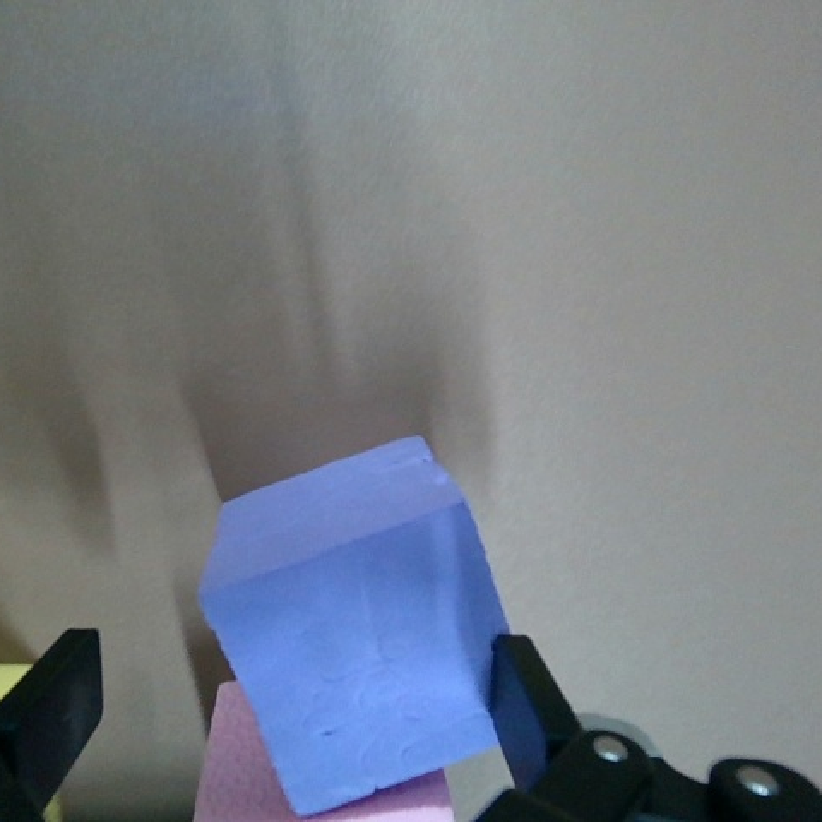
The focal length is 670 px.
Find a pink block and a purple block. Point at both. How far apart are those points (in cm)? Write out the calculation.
Pink block: at (240, 788), depth ≈ 15.6 cm
Purple block: at (351, 603), depth ≈ 13.7 cm
Difference in the image plane ≈ 5.6 cm
Depth difference = 15.6 − 13.7 = 1.9 cm
Total distance = √(difference in the image plane² + depth difference²) = √(5.6² + 1.9²) = 5.9 cm
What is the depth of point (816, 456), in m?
0.195
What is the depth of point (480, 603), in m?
0.141
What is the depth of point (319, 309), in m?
0.180
